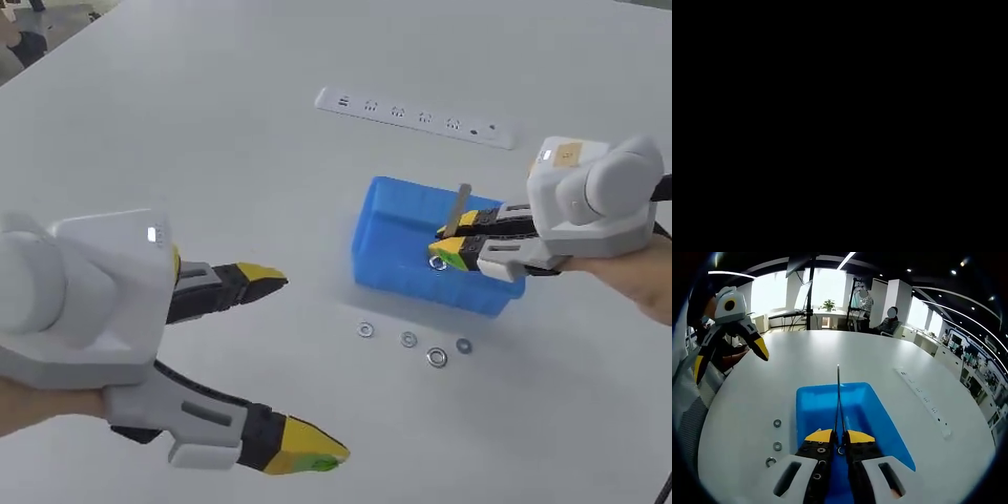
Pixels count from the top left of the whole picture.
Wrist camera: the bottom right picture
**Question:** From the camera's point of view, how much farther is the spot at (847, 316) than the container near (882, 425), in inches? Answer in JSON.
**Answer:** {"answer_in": 58.0}

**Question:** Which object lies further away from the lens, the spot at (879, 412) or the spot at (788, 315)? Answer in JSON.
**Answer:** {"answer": "spot at (788, 315)"}

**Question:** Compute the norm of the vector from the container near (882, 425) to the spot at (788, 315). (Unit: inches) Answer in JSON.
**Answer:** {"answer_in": 32.0}

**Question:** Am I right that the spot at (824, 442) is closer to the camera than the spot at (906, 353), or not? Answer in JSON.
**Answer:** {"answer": true}

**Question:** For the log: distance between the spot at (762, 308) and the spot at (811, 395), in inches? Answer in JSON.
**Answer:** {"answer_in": 189.1}

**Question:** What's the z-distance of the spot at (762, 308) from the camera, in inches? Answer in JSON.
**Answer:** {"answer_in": 107.8}

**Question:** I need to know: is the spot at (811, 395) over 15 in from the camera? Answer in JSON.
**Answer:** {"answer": false}

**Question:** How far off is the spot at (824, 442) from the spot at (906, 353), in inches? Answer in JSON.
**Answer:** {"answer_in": 24.6}

